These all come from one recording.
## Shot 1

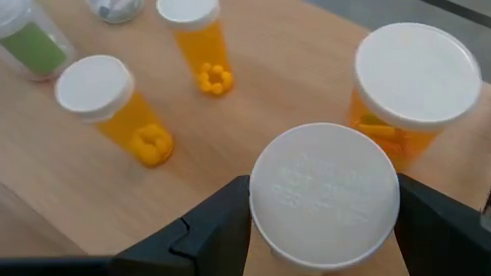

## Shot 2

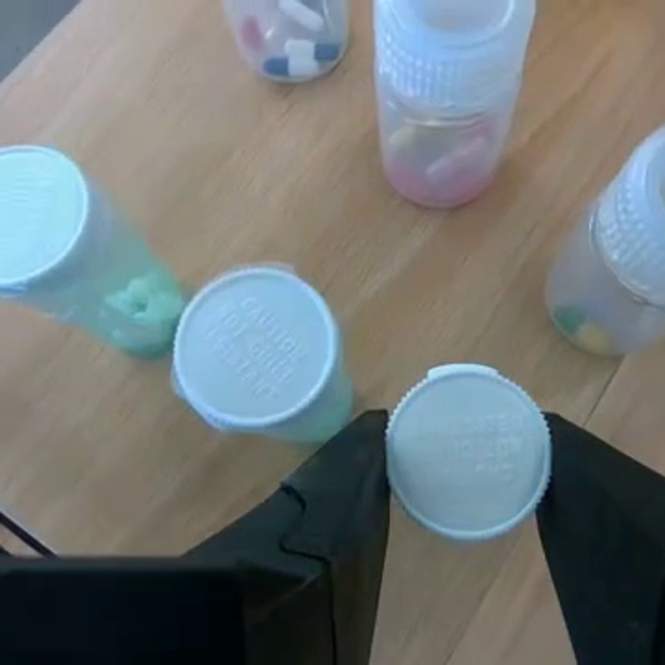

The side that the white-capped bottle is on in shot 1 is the right.
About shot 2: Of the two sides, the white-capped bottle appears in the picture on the right.
